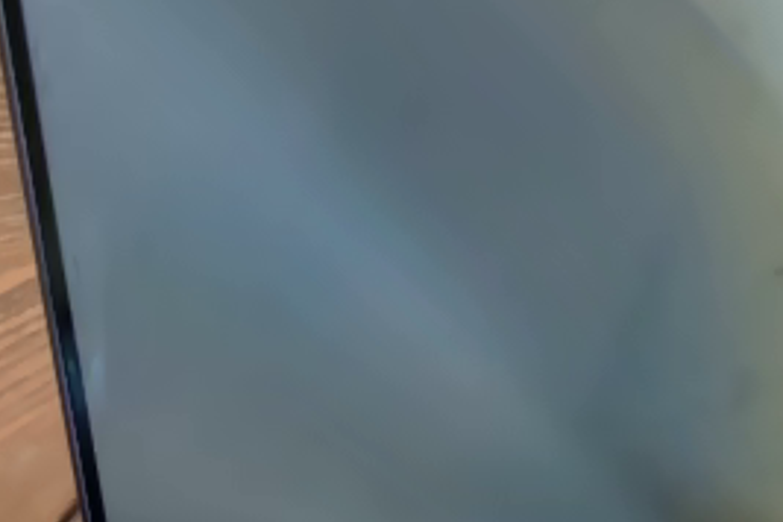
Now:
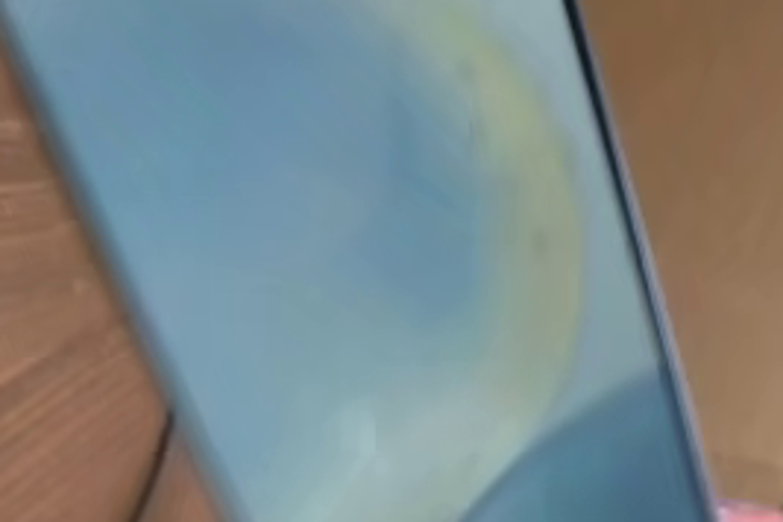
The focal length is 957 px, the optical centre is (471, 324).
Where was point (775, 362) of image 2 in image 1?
hidden
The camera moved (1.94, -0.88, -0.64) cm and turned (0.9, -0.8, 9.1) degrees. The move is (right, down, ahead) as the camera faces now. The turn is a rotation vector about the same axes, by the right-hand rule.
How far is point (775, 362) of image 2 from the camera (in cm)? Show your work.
Same point in image 1: hidden, so can't triangulate
Estimated depth: about 96.9 cm
